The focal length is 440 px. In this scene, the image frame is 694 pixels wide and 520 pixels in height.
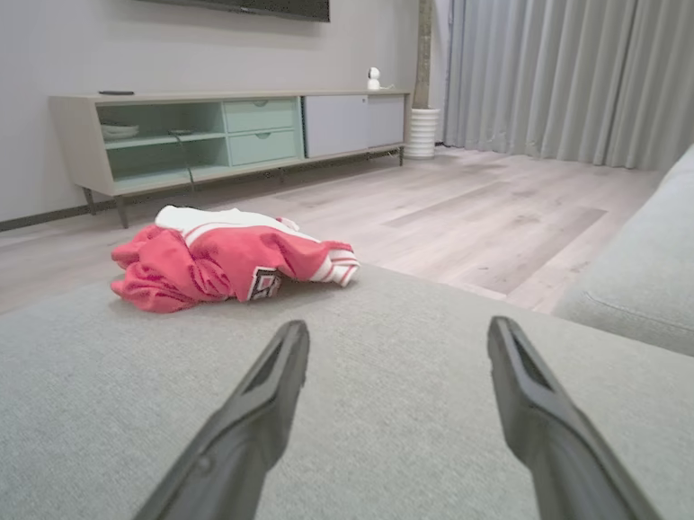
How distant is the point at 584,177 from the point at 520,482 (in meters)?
3.113

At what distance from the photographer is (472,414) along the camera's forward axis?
0.265 m

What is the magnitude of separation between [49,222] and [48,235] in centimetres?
19.9

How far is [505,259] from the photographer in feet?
5.025

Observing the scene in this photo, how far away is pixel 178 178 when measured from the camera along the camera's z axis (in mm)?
2043

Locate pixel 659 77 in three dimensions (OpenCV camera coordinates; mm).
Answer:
(2151, -1269, 2923)

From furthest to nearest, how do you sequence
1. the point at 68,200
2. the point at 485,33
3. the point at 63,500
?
1. the point at 485,33
2. the point at 68,200
3. the point at 63,500

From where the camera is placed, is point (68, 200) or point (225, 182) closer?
point (68, 200)

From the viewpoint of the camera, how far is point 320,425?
26.9 cm

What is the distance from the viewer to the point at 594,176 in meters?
2.858

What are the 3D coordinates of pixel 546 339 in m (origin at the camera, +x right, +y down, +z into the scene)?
(0.169, 0.067, 0.357)

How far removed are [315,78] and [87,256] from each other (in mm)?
1836

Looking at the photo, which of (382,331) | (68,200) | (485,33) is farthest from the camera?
(485,33)

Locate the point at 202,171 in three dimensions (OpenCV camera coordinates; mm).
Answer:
(-660, -406, 2161)

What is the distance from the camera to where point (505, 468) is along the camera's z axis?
0.224 meters

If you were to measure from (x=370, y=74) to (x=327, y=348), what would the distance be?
2987 millimetres

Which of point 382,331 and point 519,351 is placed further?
point 382,331

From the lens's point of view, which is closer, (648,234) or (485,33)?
(648,234)

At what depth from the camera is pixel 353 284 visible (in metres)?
0.479

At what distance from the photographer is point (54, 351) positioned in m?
0.382

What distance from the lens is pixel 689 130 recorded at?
286.3 centimetres

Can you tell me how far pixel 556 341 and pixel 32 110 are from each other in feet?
7.290

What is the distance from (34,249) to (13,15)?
885 millimetres
